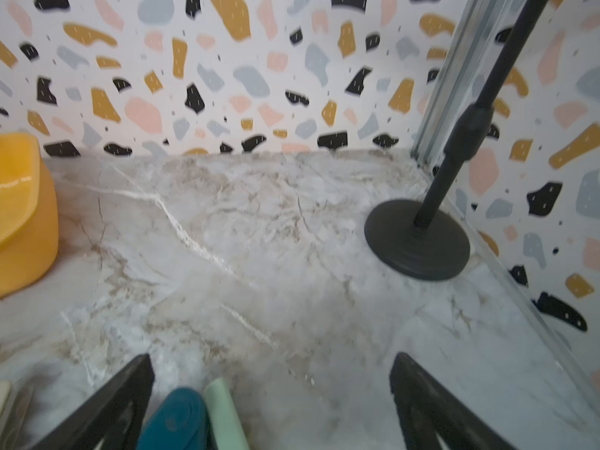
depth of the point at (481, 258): 313 millimetres
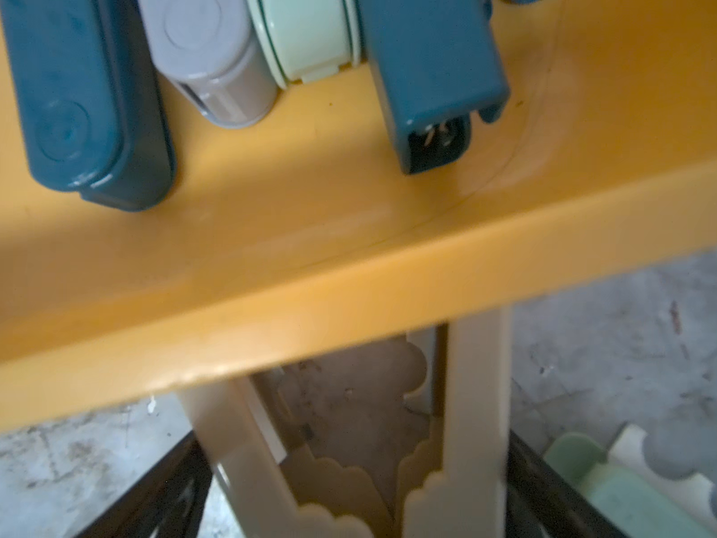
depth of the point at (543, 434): 96 millimetres
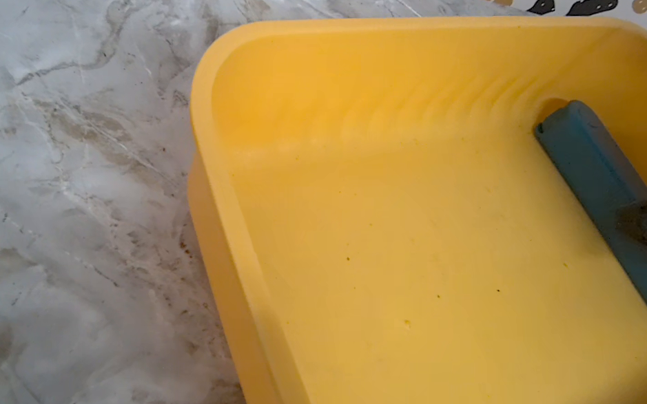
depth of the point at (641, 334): 318 millimetres
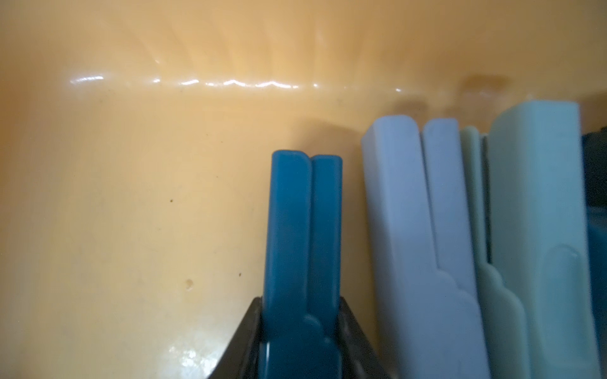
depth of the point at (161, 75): 116 millimetres
